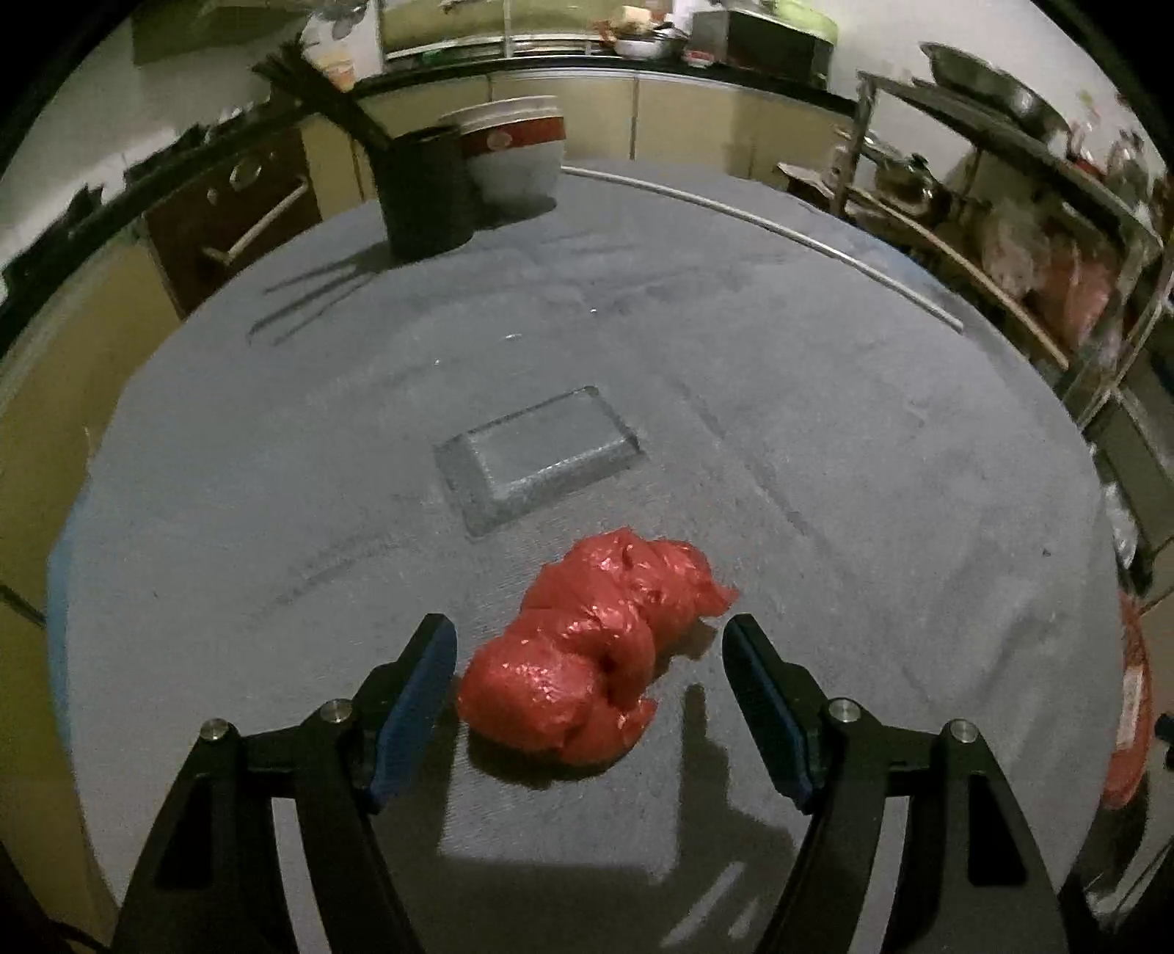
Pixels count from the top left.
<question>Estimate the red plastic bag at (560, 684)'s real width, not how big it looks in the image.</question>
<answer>~0.042 m</answer>
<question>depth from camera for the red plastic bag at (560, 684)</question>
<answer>~0.105 m</answer>
